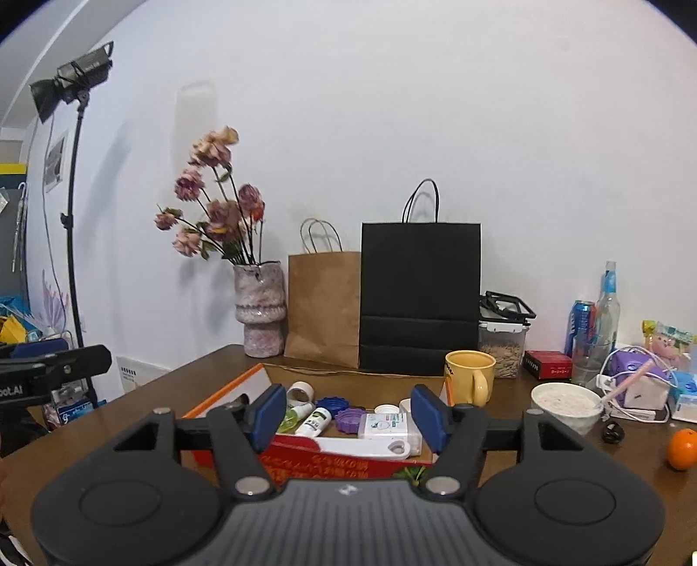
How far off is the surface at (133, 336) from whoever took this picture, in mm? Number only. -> 1151
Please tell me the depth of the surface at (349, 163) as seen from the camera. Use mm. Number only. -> 755
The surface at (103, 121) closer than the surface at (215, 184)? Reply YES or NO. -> NO
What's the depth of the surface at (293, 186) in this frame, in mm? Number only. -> 813
